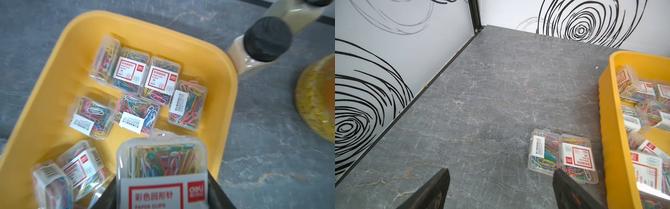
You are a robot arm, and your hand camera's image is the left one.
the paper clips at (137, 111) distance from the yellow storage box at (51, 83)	12.4 cm
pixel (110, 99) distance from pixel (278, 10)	28.2 cm
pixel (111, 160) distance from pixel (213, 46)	22.4 cm
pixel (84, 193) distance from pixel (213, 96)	23.8 cm
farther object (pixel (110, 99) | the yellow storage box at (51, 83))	pixel (110, 99)
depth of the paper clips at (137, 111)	20.0 cm
